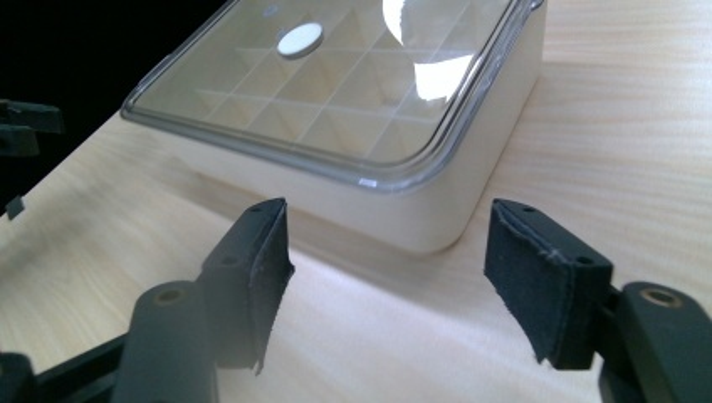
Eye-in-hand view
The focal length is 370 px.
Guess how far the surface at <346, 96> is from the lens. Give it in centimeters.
26.7cm
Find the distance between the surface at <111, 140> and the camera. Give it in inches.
18.9in
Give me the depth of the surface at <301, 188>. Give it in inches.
8.7in
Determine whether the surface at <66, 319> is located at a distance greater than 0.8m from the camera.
no
